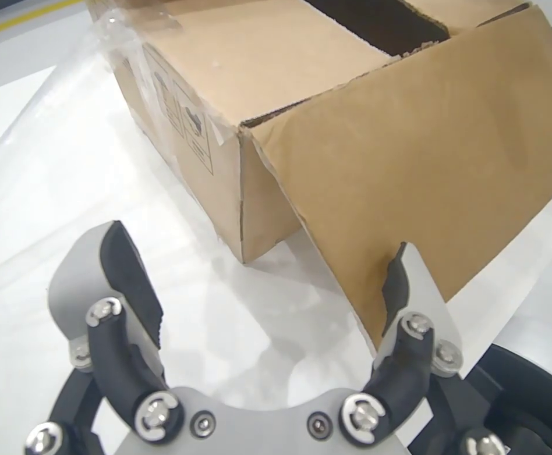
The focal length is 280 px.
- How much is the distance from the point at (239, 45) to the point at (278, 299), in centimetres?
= 19.0
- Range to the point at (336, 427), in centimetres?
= 6.1
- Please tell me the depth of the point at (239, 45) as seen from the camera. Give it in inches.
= 6.1
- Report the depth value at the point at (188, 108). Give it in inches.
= 6.0
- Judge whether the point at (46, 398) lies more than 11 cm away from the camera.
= yes
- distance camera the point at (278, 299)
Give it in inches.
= 9.6
